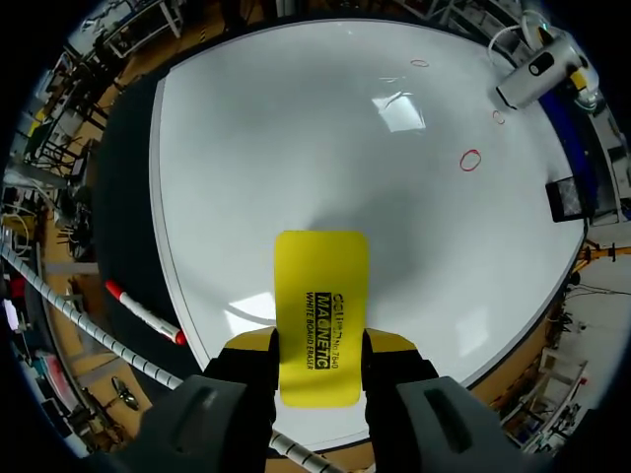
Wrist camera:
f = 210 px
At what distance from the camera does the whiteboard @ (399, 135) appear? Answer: 18.3 centimetres
